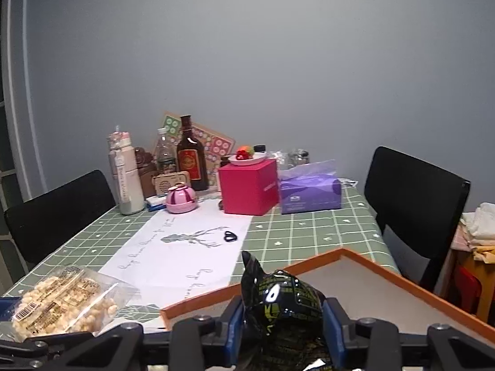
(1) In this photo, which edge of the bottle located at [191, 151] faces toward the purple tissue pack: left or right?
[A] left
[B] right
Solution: B
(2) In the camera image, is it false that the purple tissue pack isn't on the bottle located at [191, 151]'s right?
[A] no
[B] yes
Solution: B
